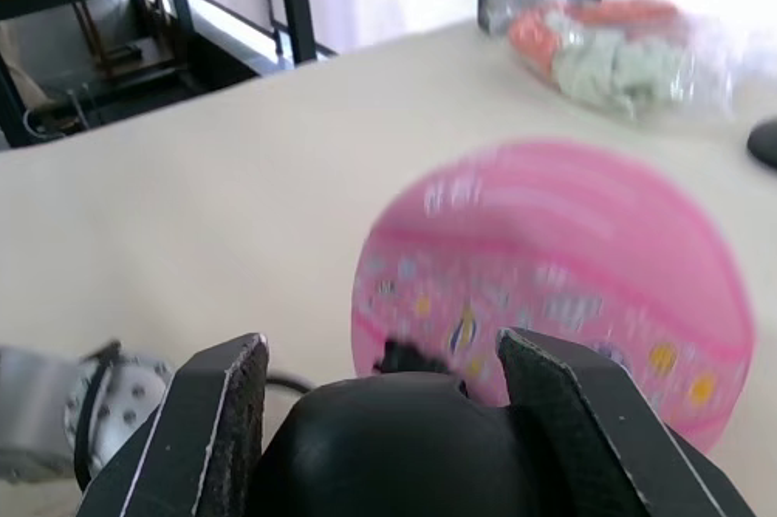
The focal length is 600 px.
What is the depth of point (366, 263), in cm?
30.5
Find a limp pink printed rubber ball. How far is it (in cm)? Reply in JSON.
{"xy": [568, 240], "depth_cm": 22.7}
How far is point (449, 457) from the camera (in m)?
0.070
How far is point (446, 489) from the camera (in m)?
0.067
